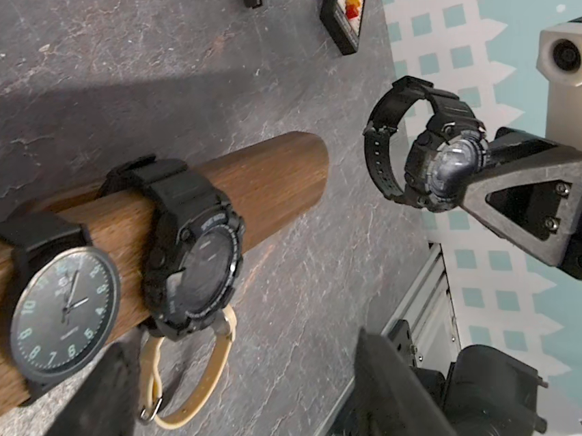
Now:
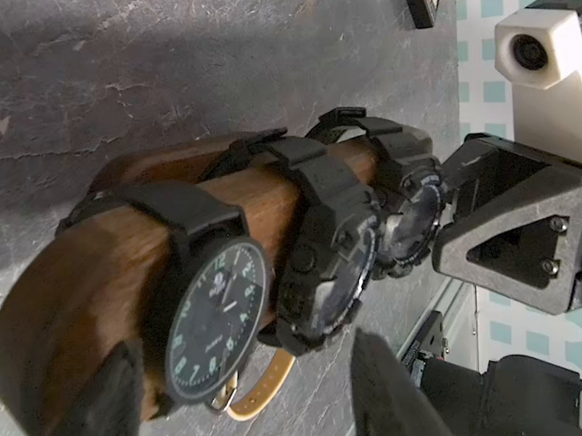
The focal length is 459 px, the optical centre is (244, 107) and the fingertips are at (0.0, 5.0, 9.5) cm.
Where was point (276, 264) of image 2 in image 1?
[139, 266]
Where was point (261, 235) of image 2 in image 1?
[114, 244]
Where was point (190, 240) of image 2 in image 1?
[30, 254]
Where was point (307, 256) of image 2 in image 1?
[159, 255]
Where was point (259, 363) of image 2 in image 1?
[193, 375]
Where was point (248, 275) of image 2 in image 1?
[97, 277]
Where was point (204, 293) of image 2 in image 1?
[49, 294]
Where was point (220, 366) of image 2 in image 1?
[81, 352]
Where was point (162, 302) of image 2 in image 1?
[8, 304]
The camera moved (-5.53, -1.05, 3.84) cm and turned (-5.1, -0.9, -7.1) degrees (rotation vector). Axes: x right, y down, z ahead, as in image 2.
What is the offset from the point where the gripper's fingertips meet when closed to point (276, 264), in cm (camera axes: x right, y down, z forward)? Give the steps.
Match in image 1: (139, 266)
Lens distortion: small
With the camera's turn undone = (139, 266) rotated by (5.1, 0.9, 7.1) degrees = (133, 208)
Parallax in x = 133 - 276 = -143 px
Pixels from centre = 133 - 244 = -111 px
Depth = (focal length * move right - pixels from centre * move ahead) / parallax = (459 * (-5.53) - (-111) * 3.84) / (-143) = (-2538.27 - (-426.24)) / (-143) = -2112.03 / (-143) = 14.8 cm
Right of the camera ≈ 1.0 cm
Down from the camera ≈ 4.8 cm
Offset = (right, down, depth) - fingertips = (1.0, 4.8, 14.8) - (0.0, 5.0, 9.5) = (1.0, -0.2, 5.3) cm
Between the fingers? no
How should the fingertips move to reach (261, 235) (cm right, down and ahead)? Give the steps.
Match in image 1: (114, 244)
Lens distortion: small
With the camera's turn undone = (114, 244) rotated by (5.1, 0.9, 7.1) degrees = (111, 184)
Parallax in x = 111 - 261 = -150 px
Pixels from centre = 111 - 244 = -133 px
Depth = (focal length * move right - pixels from centre * move ahead) / parallax = (459 * (-5.53) - (-133) * 3.84) / (-150) = (-2538.27 - (-510.72)) / (-150) = -2027.55 / (-150) = 13.5 cm
Right of the camera ≈ 0.5 cm
Down from the camera ≈ 3.6 cm
Offset = (right, down, depth) - fingertips = (0.5, 3.6, 13.5) - (0.0, 5.0, 9.5) = (0.5, -1.4, 4.0) cm
Between the fingers? no
